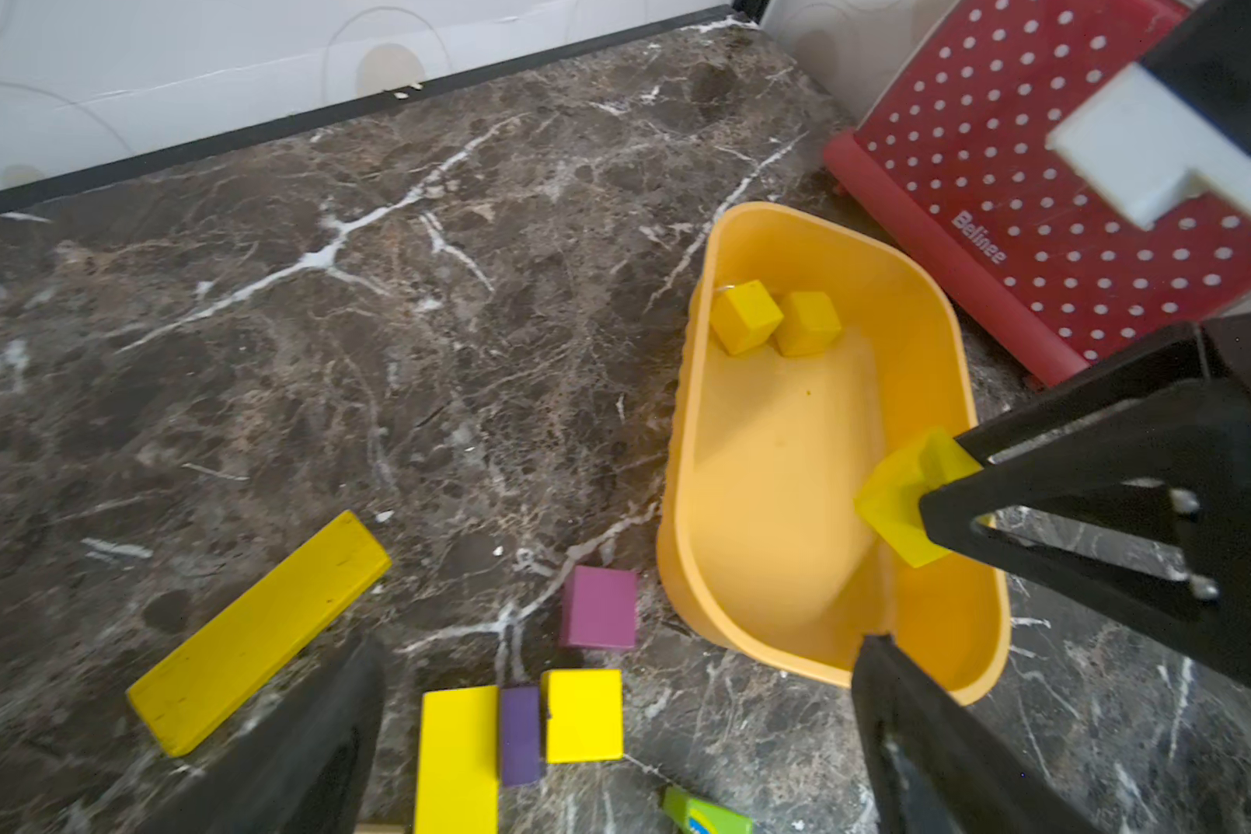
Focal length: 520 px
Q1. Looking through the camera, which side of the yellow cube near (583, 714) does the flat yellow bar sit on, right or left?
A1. Left.

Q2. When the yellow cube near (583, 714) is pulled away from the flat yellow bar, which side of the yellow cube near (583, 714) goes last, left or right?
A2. Left.

